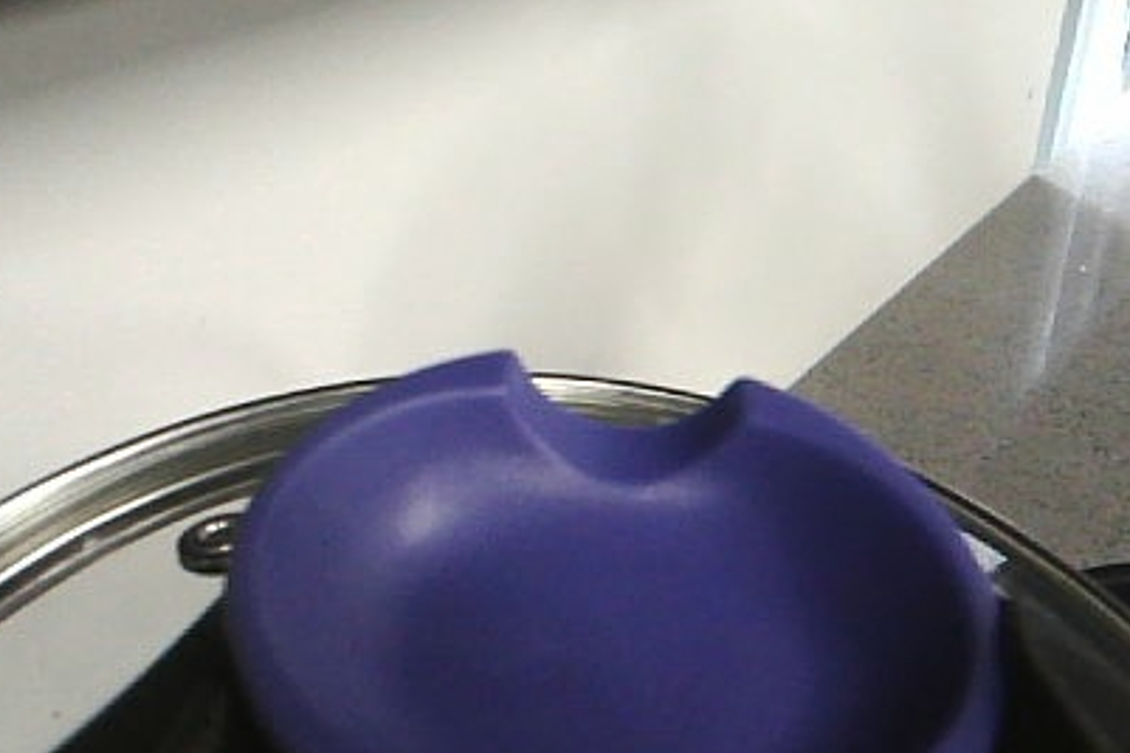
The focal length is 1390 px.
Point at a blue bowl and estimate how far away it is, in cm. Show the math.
Position in the image: (643, 683)
Edge pixels: (229, 607), (999, 695)
Size in pixels = sqrt((999 - 229)^2 + (695 - 607)^2) = 775 px
Actual size ≈ 5.7 cm
Depth = focal length * actual size / size in pixels = 1390 * 5.7 / 775 = 10.2 cm
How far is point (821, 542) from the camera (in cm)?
11.9
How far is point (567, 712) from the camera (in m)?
0.106
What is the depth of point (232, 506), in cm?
18.5
